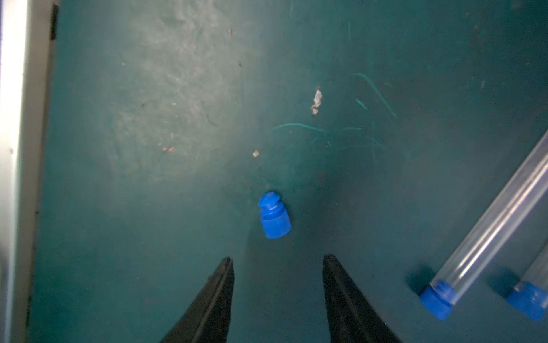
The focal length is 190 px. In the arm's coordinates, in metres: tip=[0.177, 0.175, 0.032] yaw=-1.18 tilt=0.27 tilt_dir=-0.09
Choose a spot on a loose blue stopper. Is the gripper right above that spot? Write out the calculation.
Loose blue stopper: pixel (274, 216)
Spot straight below the gripper: (270, 238)
Gap right in the picture ≈ 0.002 m
Gap up in the picture ≈ 0.018 m
Picture right, in the arm's axes = (cos(yaw), sin(yaw)) = (cos(-1.18), sin(-1.18)) = (0.381, -0.925)
Picture up, in the arm's axes = (-sin(yaw), cos(yaw)) = (0.925, 0.381)
Move = gap right * picture right + gap up * picture up = 0.002 * (0.381, -0.925) + 0.018 * (0.925, 0.381) = (0.017, 0.005) m
Target = tip + move = (0.177, 0.175) + (0.017, 0.005) = (0.194, 0.180) m
Distance to move = sqrt(0.017^2 + 0.005^2) = 0.018 m
Lined up (within 0.02 m)? 0.018 < 0.02, so yes
